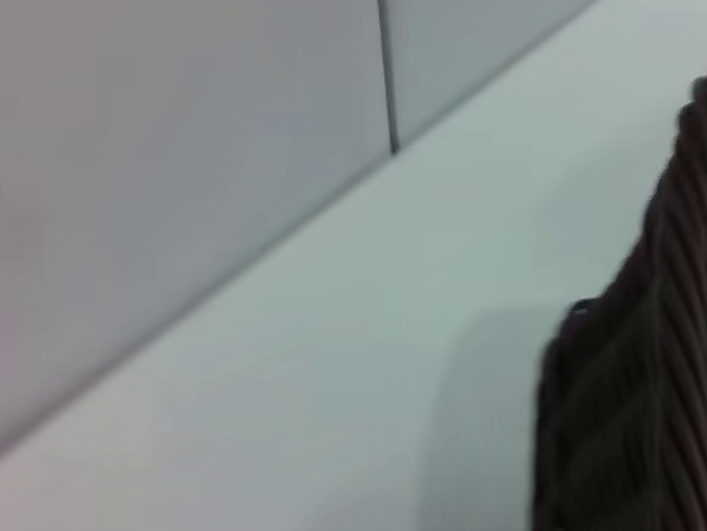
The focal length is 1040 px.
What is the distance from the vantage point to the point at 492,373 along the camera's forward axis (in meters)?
0.419

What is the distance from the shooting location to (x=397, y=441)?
1.329ft

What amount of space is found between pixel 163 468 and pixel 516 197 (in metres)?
0.198

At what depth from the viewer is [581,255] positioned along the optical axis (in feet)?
1.481

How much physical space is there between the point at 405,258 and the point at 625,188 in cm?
10.8

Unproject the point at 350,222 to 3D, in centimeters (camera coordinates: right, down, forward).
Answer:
(-0.1, -2.0, 47.5)

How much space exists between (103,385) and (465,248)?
164 millimetres

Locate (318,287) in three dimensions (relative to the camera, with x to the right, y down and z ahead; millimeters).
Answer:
(-15, 10, 455)

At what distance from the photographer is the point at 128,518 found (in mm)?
394

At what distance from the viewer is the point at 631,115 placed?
1.651 feet

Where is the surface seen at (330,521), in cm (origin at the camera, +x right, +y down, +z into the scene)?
(-0.9, 9.6, 38.8)

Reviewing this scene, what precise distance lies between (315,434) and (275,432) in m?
0.016

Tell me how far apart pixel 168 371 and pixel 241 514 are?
7.4 centimetres

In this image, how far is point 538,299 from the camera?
44.0cm

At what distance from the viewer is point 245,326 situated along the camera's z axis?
44.5 centimetres

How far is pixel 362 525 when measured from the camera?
1.267 ft

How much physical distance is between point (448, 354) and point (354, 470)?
0.064 metres

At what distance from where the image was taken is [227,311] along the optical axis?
17.71 inches
